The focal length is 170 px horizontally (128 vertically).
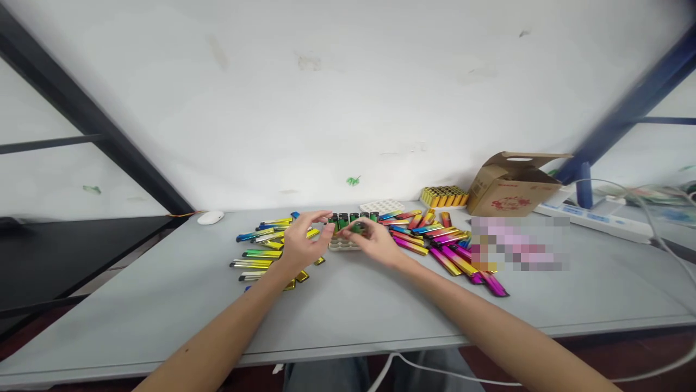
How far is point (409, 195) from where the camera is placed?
54.9 centimetres

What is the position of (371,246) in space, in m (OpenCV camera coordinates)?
(0.031, 0.104, 0.273)

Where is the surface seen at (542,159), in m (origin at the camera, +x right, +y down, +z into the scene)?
(0.454, -0.117, 0.412)

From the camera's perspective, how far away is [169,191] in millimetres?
474

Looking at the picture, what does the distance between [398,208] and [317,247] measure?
32.1cm

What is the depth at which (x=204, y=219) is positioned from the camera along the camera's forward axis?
474 mm

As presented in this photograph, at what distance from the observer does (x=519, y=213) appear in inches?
17.78

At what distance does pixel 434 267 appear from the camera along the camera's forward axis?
0.329 meters

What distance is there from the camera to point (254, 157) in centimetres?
51.6

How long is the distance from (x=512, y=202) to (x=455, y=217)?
13.5cm

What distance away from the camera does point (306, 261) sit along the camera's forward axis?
0.857 ft

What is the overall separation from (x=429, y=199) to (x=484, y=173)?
15.7 cm

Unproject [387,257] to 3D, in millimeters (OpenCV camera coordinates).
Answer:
(54, 124, 265)

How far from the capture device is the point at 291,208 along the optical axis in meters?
0.532

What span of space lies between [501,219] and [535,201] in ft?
0.525

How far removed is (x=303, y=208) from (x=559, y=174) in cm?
79.5

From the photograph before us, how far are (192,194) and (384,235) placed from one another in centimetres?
60.8

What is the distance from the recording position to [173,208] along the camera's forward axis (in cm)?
50.8
